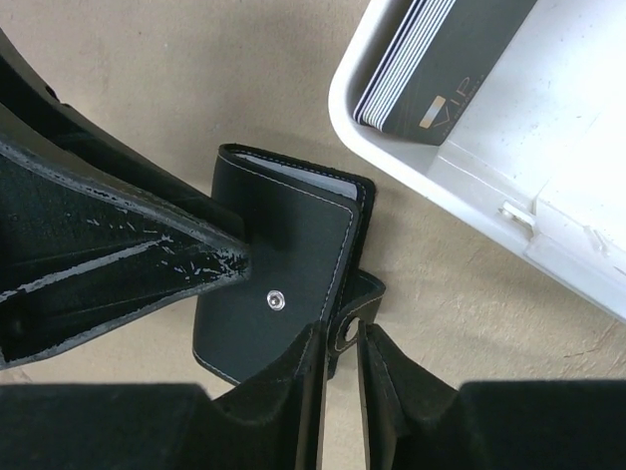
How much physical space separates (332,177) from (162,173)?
66 millimetres

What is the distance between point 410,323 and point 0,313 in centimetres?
14.9

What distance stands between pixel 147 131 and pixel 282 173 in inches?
3.73

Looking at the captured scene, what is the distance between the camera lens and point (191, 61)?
21.0cm

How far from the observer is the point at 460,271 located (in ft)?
0.58

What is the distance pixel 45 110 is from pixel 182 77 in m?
0.08

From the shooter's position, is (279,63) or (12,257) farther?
(279,63)

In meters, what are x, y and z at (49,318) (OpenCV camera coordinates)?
(-0.082, 0.026, 0.141)

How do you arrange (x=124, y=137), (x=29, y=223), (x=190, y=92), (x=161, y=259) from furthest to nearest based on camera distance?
(x=124, y=137)
(x=190, y=92)
(x=161, y=259)
(x=29, y=223)

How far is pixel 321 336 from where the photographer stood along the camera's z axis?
0.13 meters

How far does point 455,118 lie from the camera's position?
0.16 m

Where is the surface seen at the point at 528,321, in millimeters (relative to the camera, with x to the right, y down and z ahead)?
(88, 36, 170)

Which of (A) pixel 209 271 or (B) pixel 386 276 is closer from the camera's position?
(A) pixel 209 271

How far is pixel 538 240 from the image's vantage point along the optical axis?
0.10m

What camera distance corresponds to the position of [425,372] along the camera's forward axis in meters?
0.10

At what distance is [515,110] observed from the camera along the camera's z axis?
15.4 cm

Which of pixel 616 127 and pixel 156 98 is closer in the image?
pixel 616 127

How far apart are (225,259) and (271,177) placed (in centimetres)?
3.8

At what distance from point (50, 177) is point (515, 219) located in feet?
0.41

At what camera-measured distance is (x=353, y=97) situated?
121 millimetres

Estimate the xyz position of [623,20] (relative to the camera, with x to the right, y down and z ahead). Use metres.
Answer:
(0.102, -0.070, 0.133)

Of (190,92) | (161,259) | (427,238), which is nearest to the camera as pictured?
(161,259)

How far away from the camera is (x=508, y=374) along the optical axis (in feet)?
0.58
